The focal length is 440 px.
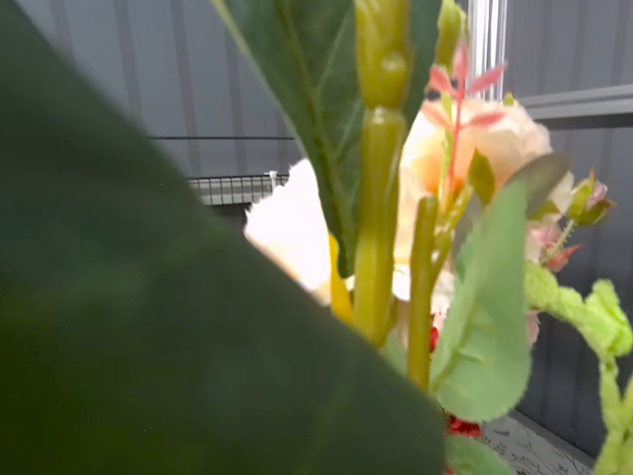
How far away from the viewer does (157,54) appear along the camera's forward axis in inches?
21.01

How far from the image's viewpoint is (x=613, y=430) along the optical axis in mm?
116

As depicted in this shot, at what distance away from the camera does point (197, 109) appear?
1.822 ft

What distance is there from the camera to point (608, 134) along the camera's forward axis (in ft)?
1.765

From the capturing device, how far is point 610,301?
0.123 m

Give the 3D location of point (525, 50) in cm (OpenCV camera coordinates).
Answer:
(31.7, -26.1, 65.0)

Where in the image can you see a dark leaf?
[38, 345]

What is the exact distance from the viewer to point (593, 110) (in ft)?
1.768

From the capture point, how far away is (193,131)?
557 millimetres

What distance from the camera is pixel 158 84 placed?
538mm

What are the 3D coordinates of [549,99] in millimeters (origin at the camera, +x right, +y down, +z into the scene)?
(331, -180, 600)
